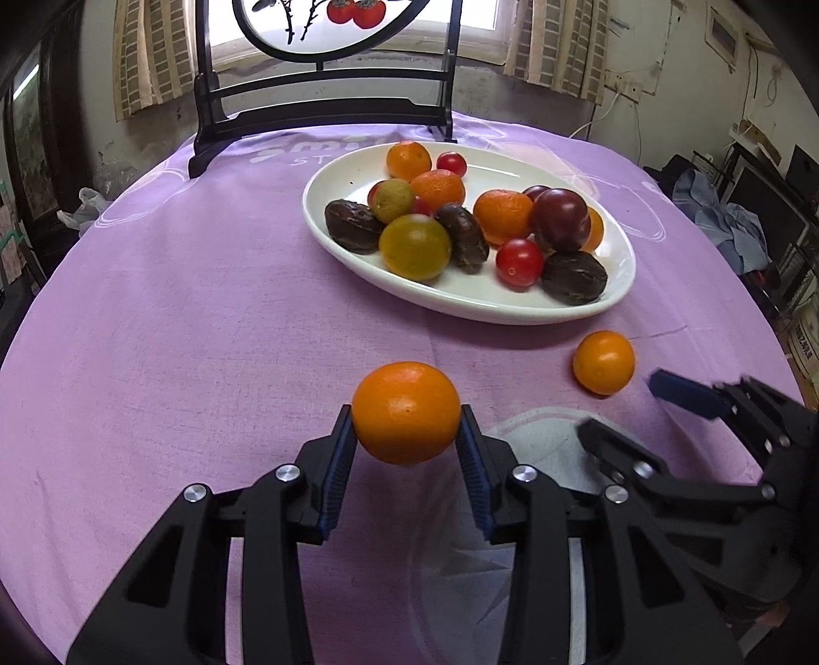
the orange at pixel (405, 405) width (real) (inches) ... 1.5
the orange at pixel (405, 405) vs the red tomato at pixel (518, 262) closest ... orange
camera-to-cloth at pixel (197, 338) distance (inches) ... 6.1
